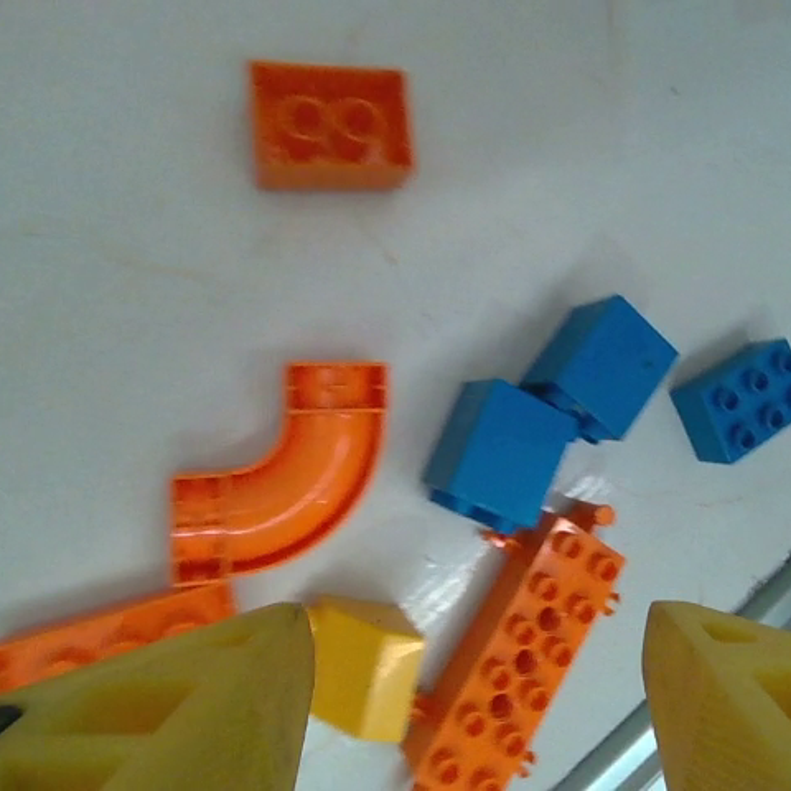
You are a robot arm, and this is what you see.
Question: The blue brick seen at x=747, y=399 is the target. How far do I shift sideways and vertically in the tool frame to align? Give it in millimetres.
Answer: Aligning the claw with the blue brick seen at x=747, y=399 in the gripper frame takes 104 mm to the right and 36 mm down.

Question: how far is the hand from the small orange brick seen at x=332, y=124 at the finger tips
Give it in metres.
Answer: 0.160 m.

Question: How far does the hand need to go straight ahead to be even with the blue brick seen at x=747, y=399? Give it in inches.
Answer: 6.0 in along the approach axis.

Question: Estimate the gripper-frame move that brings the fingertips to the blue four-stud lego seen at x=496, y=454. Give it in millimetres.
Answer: It's 7 mm to the right, 31 mm down and 102 mm forward.

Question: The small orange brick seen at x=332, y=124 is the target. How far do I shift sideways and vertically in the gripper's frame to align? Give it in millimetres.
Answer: In the end effector's frame, pointing the fingers straight at the small orange brick seen at x=332, y=124 calls for a shift of 43 mm to the left and 61 mm up.

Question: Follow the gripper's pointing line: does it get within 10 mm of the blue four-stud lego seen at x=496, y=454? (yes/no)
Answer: No.

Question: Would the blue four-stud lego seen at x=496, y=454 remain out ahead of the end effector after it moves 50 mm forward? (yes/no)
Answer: Yes.

